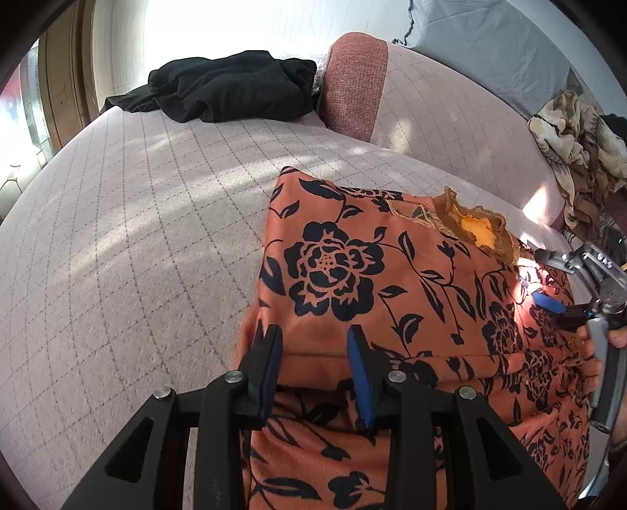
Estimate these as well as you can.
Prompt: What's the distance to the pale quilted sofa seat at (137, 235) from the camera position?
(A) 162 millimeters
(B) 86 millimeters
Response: A

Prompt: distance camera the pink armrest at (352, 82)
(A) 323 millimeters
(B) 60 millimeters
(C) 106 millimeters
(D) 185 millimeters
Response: A

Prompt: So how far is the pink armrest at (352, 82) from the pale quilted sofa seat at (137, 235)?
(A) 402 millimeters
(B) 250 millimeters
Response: A

